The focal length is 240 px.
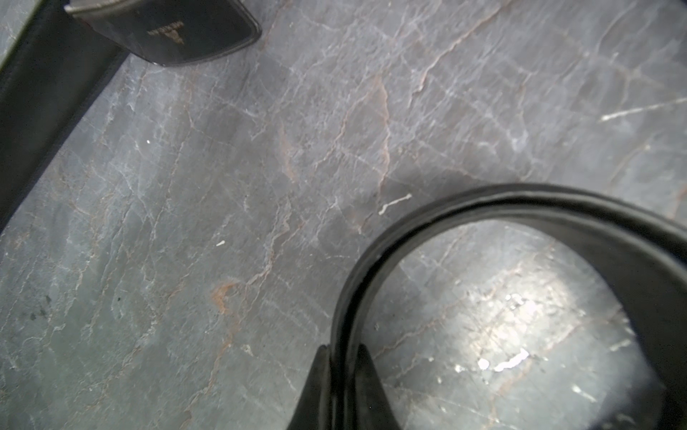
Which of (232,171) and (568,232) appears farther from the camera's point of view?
(232,171)

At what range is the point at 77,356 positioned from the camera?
0.156 meters

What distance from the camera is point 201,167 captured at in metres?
0.129

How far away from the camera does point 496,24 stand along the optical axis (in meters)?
0.092

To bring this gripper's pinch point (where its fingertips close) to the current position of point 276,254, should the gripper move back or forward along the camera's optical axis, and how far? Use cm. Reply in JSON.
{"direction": "forward", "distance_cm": 2.3}

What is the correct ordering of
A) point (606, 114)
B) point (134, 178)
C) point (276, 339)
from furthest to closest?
1. point (134, 178)
2. point (276, 339)
3. point (606, 114)

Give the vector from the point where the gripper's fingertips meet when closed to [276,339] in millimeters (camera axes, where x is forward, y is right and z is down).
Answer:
(24, -33, 6)

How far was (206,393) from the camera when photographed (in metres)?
0.131

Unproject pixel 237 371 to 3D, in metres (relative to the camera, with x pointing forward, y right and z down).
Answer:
(0.126, -0.055, 0.075)

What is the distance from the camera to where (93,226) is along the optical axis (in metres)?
0.150

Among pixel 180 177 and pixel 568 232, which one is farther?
pixel 180 177

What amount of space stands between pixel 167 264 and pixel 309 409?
11.9 cm

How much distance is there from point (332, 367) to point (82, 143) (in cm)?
19.7

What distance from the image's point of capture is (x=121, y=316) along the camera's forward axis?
0.146 metres

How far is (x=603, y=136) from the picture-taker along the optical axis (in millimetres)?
85

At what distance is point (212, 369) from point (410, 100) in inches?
6.32

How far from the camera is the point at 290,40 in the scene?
0.114 meters

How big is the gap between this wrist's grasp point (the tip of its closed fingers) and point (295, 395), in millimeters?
44

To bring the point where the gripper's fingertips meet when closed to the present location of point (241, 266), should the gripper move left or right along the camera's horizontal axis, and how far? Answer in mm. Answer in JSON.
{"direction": "left", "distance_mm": 51}

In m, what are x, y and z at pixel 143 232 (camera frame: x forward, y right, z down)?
(0.140, -0.115, 0.009)

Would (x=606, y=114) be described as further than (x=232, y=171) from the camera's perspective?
No

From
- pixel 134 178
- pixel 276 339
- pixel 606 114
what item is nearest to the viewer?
pixel 606 114

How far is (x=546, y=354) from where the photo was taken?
91 mm

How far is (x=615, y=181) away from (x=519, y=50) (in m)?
0.056

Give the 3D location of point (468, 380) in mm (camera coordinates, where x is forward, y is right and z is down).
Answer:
(98, 52, 62)

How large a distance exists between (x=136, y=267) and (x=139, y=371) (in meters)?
0.058
